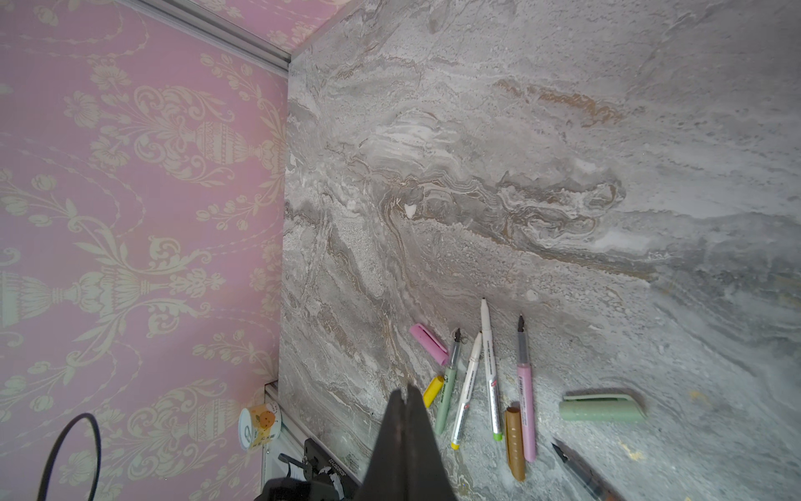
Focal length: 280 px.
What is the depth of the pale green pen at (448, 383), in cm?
31.7
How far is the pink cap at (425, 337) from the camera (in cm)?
32.1
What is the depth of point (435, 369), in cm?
34.0
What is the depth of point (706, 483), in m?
0.188
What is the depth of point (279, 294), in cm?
70.2
